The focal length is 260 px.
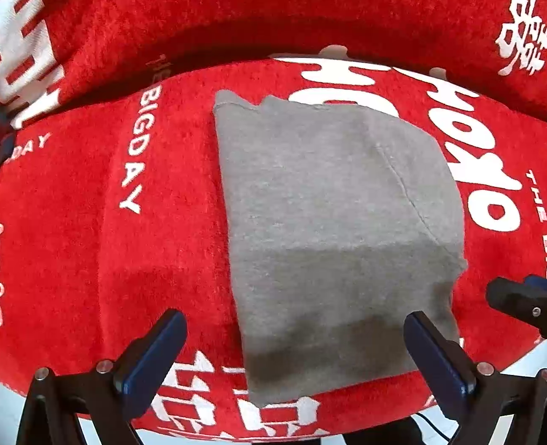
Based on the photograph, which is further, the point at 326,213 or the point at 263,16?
the point at 263,16

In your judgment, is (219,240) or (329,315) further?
(219,240)

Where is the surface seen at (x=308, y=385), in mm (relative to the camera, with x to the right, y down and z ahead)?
(26, 129, 176)

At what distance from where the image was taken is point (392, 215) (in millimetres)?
197

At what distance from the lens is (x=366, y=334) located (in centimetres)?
18.3

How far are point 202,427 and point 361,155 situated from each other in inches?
12.85

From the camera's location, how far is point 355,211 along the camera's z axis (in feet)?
0.641

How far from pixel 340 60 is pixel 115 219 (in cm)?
37.3

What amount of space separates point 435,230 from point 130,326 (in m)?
0.307

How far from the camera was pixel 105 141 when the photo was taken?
0.297 metres

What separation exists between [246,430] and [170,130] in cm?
34.9

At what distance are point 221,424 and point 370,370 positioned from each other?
0.559ft

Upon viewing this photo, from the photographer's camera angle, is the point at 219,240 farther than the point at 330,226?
Yes

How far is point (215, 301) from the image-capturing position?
22.3 cm

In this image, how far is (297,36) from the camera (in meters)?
0.279

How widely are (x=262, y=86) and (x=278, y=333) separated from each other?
0.278 metres

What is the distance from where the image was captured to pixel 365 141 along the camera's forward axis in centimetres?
22.3

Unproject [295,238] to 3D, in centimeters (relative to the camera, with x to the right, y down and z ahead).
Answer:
(1.6, 1.2, 18.6)

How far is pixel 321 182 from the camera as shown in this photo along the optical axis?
200 millimetres

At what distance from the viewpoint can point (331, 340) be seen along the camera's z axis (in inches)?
7.07

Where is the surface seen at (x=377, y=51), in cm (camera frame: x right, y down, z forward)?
(14.6, -25.3, 29.7)
